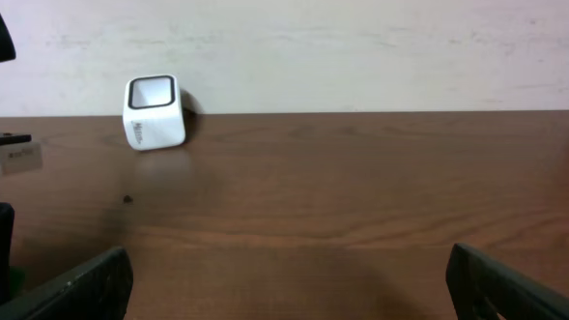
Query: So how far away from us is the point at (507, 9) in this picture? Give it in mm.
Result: 516
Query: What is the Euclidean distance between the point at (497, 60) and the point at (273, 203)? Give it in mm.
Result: 492
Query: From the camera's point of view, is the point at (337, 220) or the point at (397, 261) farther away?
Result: point at (337, 220)
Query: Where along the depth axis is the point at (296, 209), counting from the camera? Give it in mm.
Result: 370
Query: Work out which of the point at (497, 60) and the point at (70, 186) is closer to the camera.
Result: point at (70, 186)
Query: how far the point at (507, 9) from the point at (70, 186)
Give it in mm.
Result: 730
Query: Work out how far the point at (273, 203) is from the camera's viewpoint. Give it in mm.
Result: 380
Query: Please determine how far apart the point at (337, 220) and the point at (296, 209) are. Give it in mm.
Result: 51
